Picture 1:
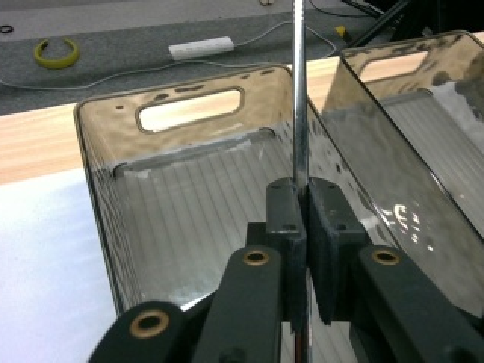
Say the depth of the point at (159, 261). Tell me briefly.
Somewhere near 24.6 cm.
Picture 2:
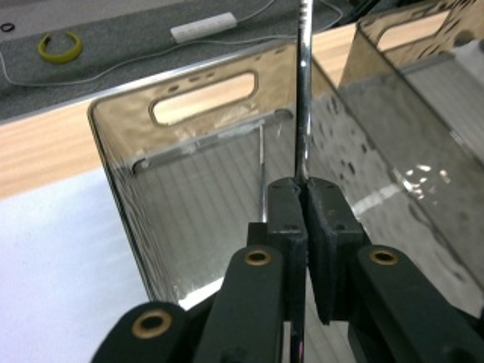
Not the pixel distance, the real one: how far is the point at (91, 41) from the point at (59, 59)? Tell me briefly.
Somewhere around 14.3 cm.
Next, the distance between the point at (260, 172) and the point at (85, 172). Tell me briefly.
It's about 14.3 cm.
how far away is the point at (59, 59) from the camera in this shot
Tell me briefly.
It's roughly 125.3 cm from the lens.
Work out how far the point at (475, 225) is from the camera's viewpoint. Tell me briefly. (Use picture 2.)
I'd estimate 20.9 cm.
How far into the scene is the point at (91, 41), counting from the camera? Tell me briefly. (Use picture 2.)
Somewhere near 132.0 cm.
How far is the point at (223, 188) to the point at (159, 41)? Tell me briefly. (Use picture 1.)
They're about 130.5 cm apart.
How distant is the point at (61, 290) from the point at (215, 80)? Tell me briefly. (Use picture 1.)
Approximately 18.1 cm.
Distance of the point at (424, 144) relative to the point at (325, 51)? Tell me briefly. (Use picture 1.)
approx 120.8 cm
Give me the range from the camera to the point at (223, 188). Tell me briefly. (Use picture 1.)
Looks like 28.0 cm.
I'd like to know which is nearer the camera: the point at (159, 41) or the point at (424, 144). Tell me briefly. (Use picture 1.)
The point at (424, 144) is the nearer one.
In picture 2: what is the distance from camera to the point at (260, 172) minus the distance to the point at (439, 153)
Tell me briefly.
5.7 cm, approximately.
